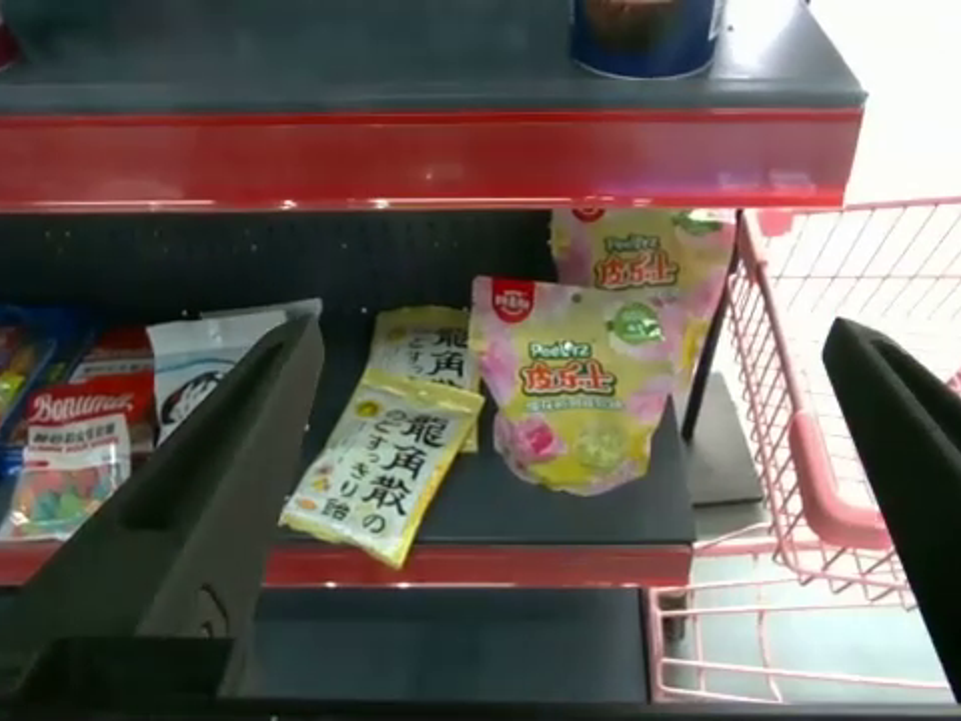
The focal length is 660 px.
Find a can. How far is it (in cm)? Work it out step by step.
Pixel: (639, 39)
Edges: (571, 39), (717, 39)
Apparent size = 717 - 571 = 146 px
True size ≈ 6.1 cm
Distance = focal length × true size / apparent size = 660 × 6.1 / 146 = 27.6 cm
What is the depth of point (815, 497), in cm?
38.7
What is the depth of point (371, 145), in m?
0.28
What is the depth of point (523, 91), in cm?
26.8
